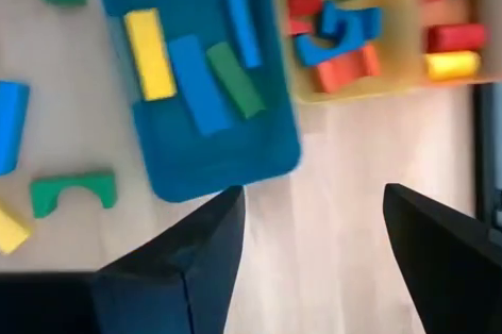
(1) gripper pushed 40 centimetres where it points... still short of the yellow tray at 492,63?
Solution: no
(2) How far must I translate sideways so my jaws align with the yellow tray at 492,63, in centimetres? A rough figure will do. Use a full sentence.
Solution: Seen from the wrist camera, the yellow tray at 492,63 is offset from the fingertips by 23 centimetres right.
